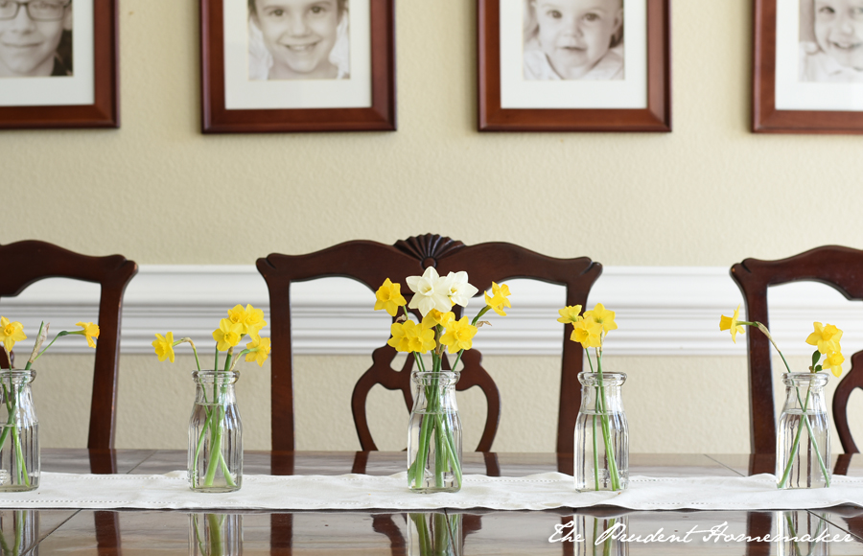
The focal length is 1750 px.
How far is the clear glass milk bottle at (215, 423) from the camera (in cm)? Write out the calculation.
Edge pixels: (215, 370), (214, 491)
Physical size ~ 17.9 cm
Size in the image = sqrt((215 - 214)**2 + (491 - 370)**2) = 121 px
Depth = focal length * physical size / size in the image = 1750 * 17.9 / 121 = 258.9 cm
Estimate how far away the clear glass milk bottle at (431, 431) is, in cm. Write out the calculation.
Edge pixels: (435, 371), (434, 491)
Physical size ~ 17.7 cm
Size in the image = sqrt((435 - 434)**2 + (491 - 371)**2) = 120 px
Depth = focal length * physical size / size in the image = 1750 * 17.7 / 120 = 258.1 cm
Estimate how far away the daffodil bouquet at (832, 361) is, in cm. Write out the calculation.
Edge pixels: (827, 324), (827, 487)
Physical size ~ 24.1 cm
Size in the image = 487 - 324 = 163 px
Depth = focal length * physical size / size in the image = 1750 * 24.1 / 163 = 258.7 cm
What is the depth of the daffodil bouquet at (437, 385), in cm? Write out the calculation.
Edge pixels: (467, 273), (408, 485)
Physical size ~ 32.3 cm
Size in the image = sqrt((467 - 408)**2 + (485 - 273)**2) = 220 px
Depth = focal length * physical size / size in the image = 1750 * 32.3 / 220 = 256.9 cm
